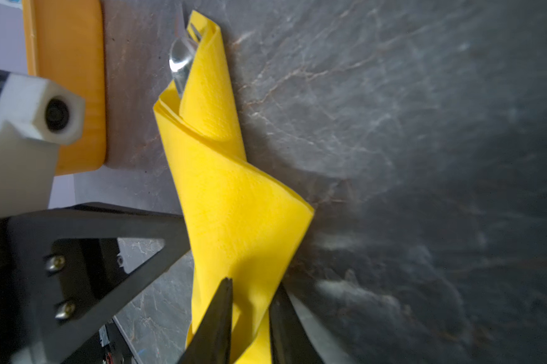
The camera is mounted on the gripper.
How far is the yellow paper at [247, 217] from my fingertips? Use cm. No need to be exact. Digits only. 3
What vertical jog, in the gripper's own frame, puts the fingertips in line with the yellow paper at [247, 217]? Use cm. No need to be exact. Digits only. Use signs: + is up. 3
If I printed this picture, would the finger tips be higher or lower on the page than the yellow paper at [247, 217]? lower
